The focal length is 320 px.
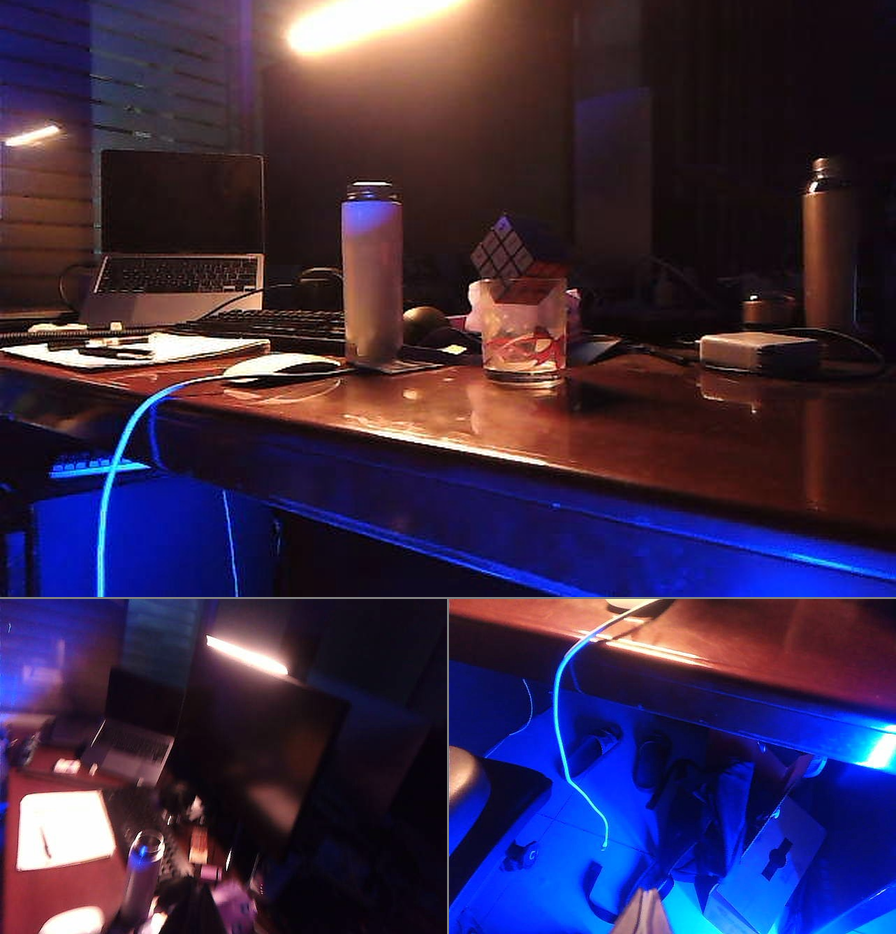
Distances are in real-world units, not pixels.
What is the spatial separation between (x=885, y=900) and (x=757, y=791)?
1.156ft

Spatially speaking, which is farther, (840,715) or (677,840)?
(677,840)

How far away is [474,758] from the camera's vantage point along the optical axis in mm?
281

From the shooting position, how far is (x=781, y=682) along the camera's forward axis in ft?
0.816

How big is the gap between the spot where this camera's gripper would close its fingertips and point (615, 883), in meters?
0.900

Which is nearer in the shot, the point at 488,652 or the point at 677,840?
the point at 488,652

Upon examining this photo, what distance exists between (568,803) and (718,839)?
0.621 metres

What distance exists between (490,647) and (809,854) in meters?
0.760

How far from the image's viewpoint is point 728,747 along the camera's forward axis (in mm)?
901

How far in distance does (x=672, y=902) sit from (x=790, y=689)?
0.782 meters

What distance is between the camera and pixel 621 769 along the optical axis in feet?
3.950

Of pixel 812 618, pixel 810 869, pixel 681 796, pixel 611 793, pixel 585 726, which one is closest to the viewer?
pixel 812 618

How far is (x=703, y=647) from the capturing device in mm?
275

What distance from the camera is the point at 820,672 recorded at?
256 mm

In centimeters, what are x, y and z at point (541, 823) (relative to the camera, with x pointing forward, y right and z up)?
(103.8, -44.6, -18.3)

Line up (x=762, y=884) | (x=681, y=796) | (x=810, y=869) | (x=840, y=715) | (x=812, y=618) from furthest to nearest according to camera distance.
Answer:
(x=681, y=796) > (x=810, y=869) > (x=762, y=884) > (x=812, y=618) > (x=840, y=715)

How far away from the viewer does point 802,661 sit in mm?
265

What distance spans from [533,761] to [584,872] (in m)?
0.494

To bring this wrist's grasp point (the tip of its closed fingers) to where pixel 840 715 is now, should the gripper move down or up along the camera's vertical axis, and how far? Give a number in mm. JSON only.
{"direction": "up", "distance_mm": 77}

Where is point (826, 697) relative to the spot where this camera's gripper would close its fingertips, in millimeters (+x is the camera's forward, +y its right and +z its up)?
(146, 121, 91)

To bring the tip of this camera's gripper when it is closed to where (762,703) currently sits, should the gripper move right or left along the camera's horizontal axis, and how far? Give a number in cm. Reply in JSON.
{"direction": "right", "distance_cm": 7.8}

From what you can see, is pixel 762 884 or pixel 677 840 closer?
pixel 762 884

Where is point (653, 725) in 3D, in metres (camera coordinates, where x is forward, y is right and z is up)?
(1.357, -0.108, 0.182)

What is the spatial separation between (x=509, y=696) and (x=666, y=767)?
2.069ft

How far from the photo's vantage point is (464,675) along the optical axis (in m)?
0.989

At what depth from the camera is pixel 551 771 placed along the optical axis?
1.169 meters

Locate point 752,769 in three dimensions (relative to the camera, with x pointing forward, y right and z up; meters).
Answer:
(0.796, 0.188, -0.006)
